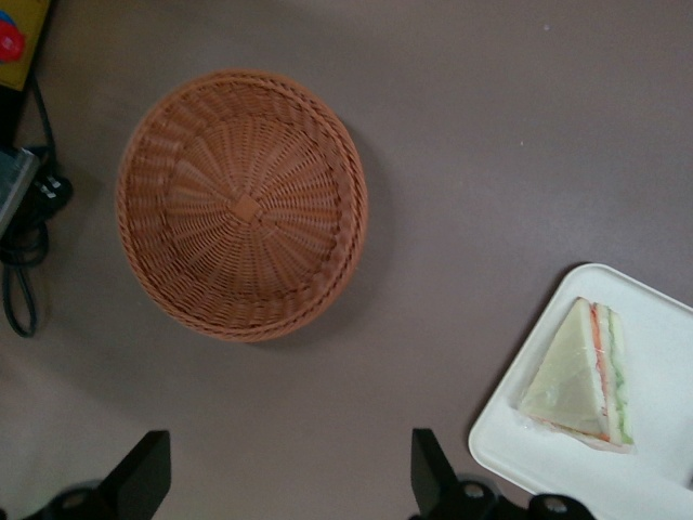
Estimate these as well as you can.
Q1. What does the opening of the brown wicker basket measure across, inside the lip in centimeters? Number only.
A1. 27.2

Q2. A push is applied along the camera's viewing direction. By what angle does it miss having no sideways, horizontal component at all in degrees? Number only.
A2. 11

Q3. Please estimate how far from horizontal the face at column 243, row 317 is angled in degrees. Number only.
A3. 48

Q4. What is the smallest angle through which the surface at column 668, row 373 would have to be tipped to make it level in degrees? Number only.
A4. 1

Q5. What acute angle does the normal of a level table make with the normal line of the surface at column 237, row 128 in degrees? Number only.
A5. 8

